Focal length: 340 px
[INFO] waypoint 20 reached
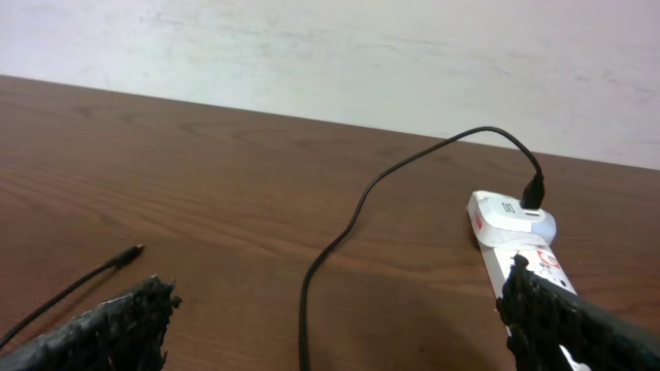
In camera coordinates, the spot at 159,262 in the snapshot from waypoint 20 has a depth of 31.1 cm.
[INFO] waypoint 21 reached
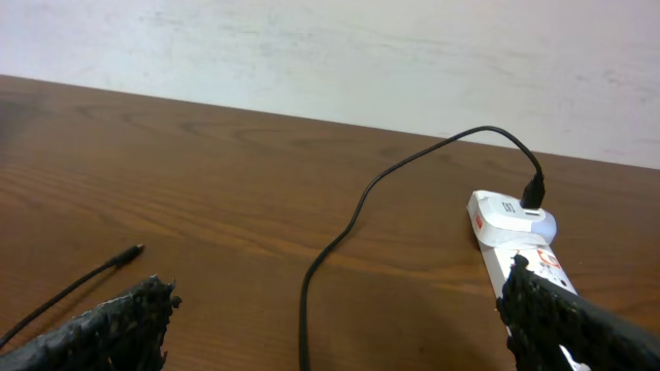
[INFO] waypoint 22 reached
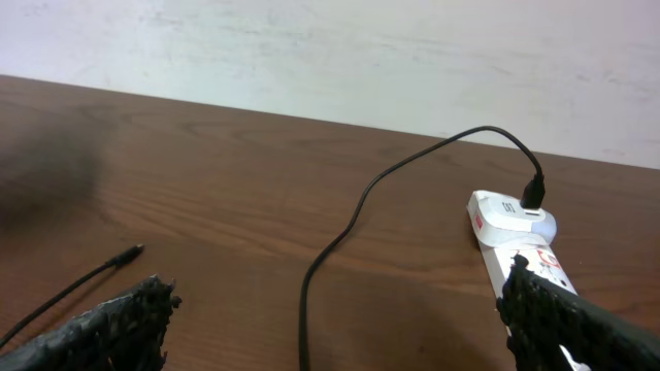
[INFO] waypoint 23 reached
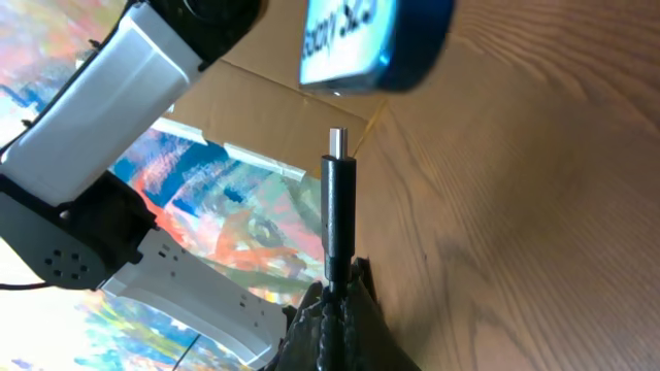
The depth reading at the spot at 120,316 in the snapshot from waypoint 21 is 7.5 cm.
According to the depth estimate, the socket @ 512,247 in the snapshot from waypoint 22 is 31.4 cm from the camera.
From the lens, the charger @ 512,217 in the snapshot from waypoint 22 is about 31.4 cm away.
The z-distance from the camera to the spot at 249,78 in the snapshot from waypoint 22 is 59.8 cm.
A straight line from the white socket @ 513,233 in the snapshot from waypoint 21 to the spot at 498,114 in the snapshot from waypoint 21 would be 32.1 cm long.
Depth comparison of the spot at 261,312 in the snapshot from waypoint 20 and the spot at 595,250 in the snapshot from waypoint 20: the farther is the spot at 595,250 in the snapshot from waypoint 20.
